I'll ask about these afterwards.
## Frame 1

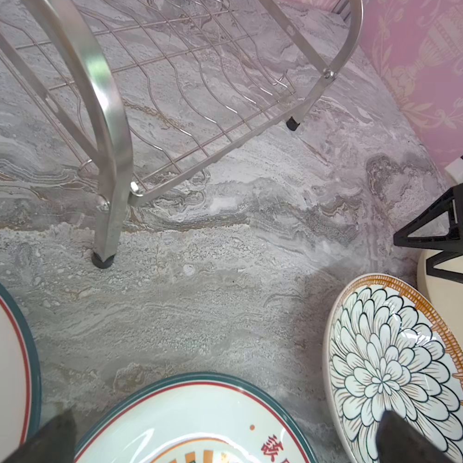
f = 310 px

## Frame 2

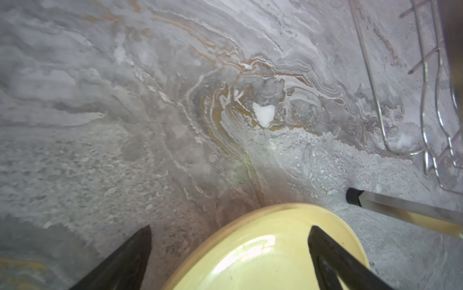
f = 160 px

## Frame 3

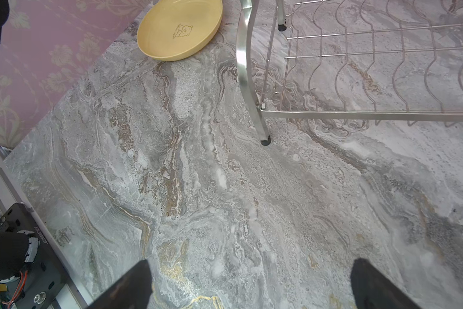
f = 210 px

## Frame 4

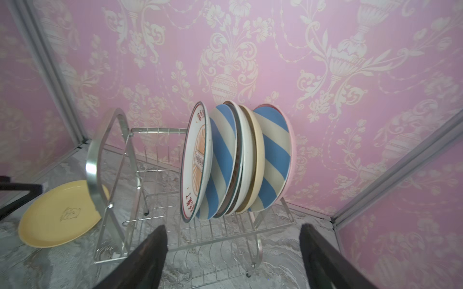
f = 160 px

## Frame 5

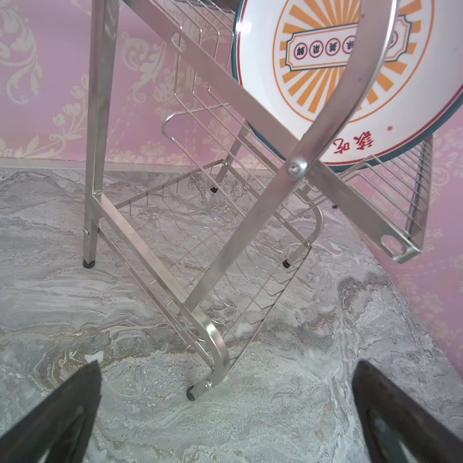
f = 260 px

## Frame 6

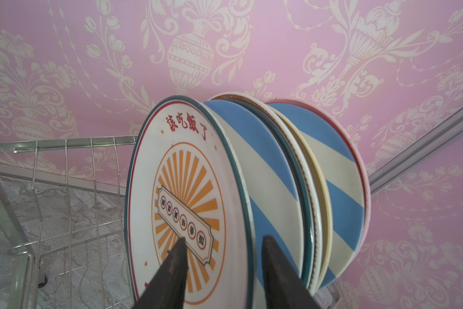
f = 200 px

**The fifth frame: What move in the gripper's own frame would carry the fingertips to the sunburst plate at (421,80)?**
15.4 cm to the right, then 9.3 cm up, then 16.4 cm forward

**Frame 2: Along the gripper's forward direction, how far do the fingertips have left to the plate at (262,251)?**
Approximately 1.5 cm

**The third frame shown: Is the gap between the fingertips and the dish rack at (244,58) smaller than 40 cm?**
Yes

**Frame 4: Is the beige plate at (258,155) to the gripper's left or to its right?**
Right

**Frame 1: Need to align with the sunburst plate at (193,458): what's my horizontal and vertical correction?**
2.0 cm to the left, then 12.6 cm down

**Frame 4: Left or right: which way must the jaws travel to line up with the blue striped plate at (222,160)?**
Left

